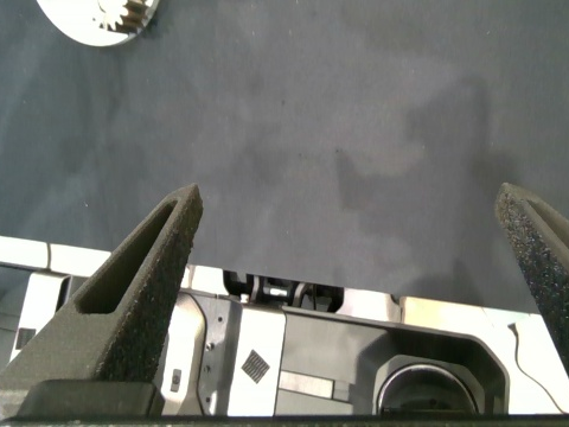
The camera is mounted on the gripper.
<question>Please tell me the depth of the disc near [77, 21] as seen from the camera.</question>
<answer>352 millimeters</answer>
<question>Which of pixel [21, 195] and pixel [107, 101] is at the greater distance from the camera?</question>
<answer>pixel [21, 195]</answer>
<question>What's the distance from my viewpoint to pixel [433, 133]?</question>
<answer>278 millimeters</answer>
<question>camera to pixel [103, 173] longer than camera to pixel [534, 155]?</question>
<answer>yes</answer>
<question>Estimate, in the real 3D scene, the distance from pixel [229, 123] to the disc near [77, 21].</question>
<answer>164 millimeters</answer>
